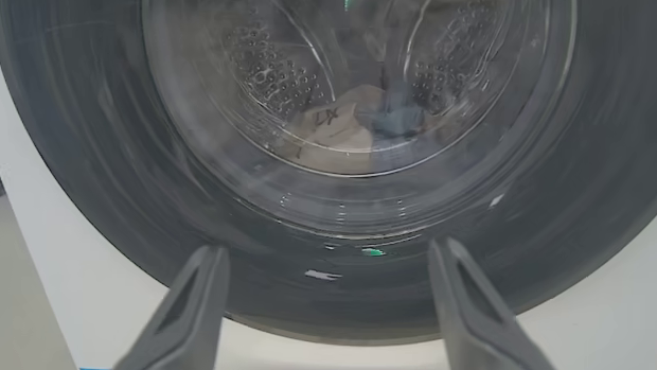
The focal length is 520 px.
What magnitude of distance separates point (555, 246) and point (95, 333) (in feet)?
1.431

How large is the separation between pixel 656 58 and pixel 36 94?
0.418 m

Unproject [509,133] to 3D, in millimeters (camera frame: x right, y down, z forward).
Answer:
(139, -40, 404)

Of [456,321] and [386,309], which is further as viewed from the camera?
[386,309]

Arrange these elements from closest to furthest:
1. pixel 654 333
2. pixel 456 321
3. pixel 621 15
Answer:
1. pixel 456 321
2. pixel 621 15
3. pixel 654 333

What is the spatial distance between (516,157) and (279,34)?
0.691 ft

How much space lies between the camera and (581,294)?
0.460 meters

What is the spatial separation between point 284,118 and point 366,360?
0.823 feet

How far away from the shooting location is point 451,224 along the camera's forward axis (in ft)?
1.382

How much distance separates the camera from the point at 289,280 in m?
0.424

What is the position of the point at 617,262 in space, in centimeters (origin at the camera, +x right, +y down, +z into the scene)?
(24.6, 6.7, 44.3)

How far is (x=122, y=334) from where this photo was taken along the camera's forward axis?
50.5 centimetres

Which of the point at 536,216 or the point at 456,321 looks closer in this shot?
the point at 456,321

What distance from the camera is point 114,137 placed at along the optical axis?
15.30 inches

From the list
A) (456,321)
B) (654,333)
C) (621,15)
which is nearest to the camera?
(456,321)

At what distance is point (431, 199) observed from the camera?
0.434 metres

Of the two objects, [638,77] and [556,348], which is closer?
[638,77]

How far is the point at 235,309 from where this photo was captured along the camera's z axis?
16.66 inches

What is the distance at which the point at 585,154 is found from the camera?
374 millimetres

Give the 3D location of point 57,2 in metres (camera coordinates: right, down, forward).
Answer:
(-0.181, -0.122, 0.339)

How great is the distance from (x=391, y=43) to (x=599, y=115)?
162mm

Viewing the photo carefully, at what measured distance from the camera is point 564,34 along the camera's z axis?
0.356 meters

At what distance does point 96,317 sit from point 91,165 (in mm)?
189
